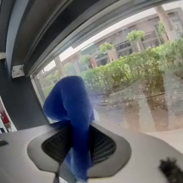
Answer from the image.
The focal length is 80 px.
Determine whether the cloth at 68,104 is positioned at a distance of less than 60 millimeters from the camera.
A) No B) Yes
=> A
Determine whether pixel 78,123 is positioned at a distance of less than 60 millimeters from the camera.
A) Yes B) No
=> B
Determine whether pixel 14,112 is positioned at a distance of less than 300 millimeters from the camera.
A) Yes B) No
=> A
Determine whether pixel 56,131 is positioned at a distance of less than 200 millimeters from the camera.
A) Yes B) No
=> A
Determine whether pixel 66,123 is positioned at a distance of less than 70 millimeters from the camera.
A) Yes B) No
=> B
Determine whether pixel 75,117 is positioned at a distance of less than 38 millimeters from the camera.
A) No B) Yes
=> A
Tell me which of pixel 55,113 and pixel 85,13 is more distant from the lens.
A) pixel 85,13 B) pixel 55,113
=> B
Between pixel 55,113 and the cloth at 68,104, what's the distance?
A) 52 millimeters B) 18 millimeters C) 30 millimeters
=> C
